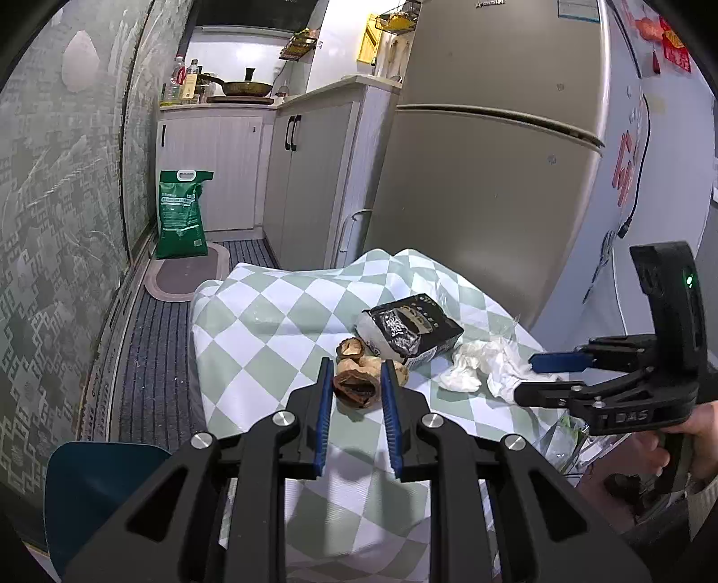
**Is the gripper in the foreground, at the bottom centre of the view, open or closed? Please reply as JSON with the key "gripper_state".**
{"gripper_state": "open"}

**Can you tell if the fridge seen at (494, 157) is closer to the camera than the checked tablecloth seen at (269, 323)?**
Nope.

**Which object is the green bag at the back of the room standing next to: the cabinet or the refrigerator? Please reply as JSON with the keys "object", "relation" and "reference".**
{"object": "green bag", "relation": "next to", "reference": "cabinet"}

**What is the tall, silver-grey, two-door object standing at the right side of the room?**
It is a refrigerator.

